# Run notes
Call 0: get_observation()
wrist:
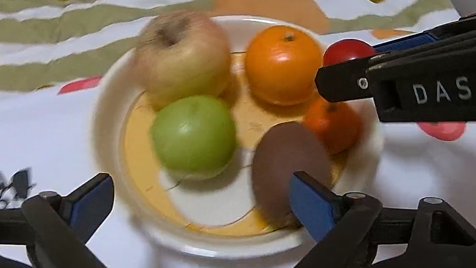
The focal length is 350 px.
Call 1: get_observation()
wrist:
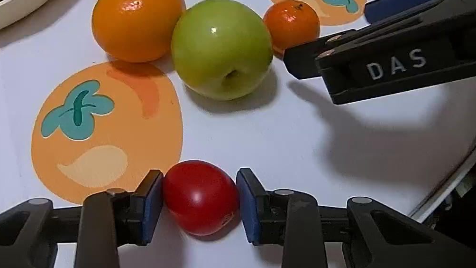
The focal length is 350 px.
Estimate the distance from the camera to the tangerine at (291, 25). around 8.1 in
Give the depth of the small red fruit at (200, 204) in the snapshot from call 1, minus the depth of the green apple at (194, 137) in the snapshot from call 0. -2.7 in
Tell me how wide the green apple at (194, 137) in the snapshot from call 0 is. around 2.0 in
